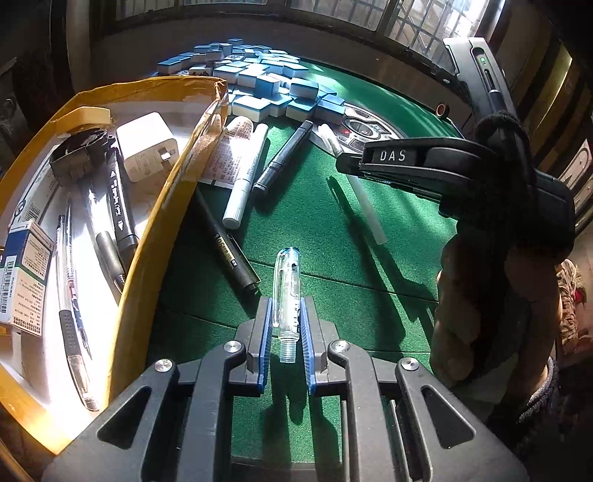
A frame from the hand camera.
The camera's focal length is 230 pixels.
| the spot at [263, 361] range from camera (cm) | 8 |
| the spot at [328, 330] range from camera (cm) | 9 |
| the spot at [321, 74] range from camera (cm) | 46 |
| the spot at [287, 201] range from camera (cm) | 20 |
